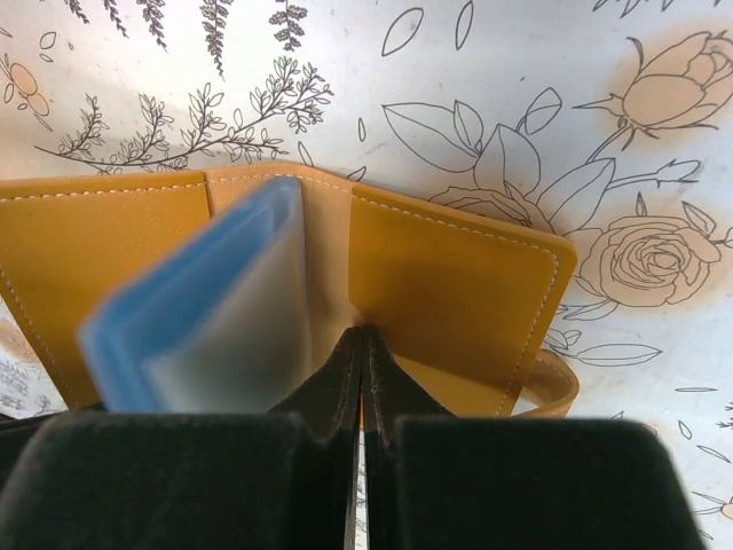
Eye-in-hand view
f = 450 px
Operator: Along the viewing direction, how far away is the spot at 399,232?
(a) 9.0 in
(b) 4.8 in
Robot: (b) 4.8 in
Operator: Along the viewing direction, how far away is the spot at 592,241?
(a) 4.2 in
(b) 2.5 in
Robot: (a) 4.2 in
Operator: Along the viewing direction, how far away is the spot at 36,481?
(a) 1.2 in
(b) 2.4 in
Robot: (a) 1.2 in
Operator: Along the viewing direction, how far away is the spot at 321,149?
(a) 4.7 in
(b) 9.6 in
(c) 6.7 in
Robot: (a) 4.7 in
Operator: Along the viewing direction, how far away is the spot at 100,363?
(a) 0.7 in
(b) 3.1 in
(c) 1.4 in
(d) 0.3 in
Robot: (b) 3.1 in
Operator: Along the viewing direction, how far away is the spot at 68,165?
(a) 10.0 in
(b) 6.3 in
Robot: (b) 6.3 in
